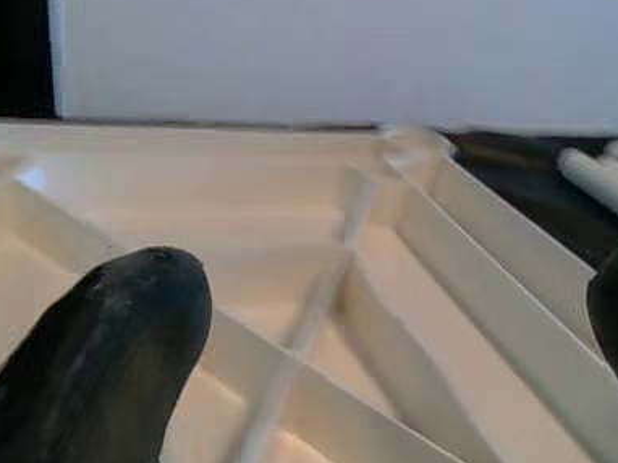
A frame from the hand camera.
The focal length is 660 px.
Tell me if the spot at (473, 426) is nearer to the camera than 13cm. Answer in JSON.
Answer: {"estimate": false}
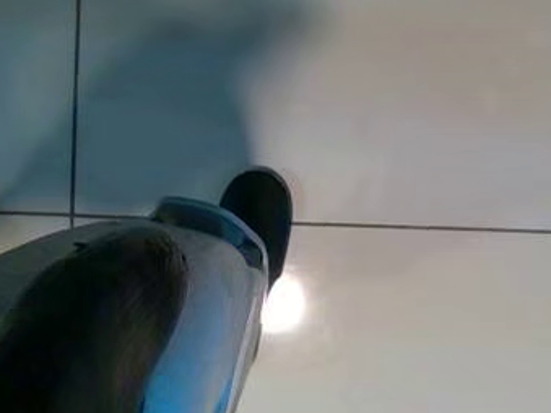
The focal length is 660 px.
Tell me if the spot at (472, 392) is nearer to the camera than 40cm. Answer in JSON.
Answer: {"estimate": false}
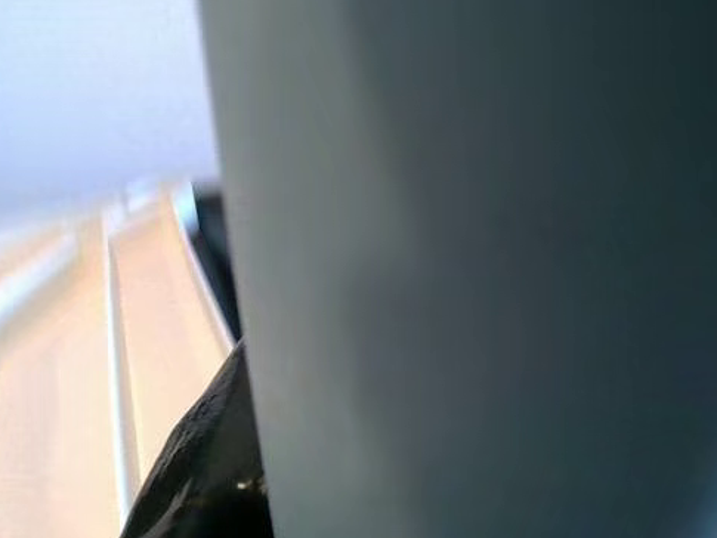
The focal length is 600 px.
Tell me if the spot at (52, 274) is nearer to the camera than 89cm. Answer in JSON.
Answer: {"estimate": true}
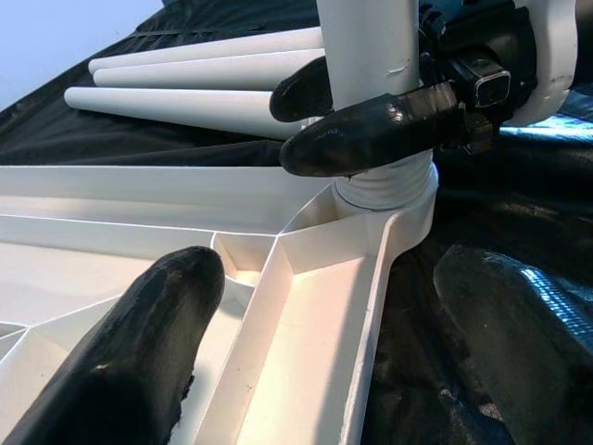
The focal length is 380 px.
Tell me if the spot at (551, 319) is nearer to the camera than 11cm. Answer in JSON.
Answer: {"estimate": true}
